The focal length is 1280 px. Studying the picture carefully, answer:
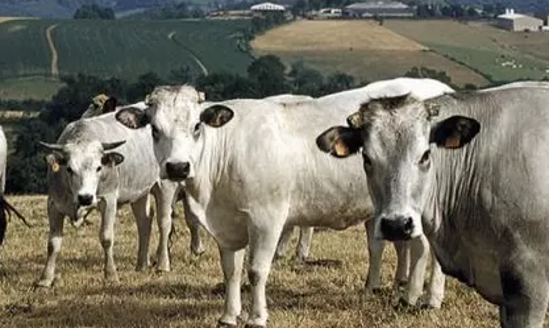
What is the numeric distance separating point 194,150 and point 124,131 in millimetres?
5676

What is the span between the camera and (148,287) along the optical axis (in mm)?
17814

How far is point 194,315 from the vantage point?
15.5 m

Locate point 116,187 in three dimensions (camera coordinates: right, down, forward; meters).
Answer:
(-2.40, 0.36, 19.41)

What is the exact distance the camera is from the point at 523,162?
10.4m

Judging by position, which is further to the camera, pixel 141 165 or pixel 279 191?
pixel 141 165

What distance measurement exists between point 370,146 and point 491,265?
1.38 m

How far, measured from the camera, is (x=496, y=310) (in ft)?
49.9

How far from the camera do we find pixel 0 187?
18.6m

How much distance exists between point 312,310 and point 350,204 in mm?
1378

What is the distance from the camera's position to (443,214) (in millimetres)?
10615

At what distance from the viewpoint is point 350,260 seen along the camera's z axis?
1964 centimetres

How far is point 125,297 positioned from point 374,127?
7740 mm

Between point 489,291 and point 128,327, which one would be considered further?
point 128,327

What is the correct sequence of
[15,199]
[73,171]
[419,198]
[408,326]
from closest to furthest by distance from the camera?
[419,198]
[408,326]
[73,171]
[15,199]

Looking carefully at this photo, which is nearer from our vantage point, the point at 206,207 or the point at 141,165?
the point at 206,207

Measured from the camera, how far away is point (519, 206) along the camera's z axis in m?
10.2

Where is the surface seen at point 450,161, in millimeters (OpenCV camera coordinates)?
(1443, -20, 10590)

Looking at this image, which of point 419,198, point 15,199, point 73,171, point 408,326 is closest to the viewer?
point 419,198

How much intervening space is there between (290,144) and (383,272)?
13.1 ft

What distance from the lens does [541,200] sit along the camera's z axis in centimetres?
1023

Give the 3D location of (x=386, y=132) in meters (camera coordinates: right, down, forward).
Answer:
(0.88, -0.25, 10.17)

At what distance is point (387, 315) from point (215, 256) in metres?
6.05
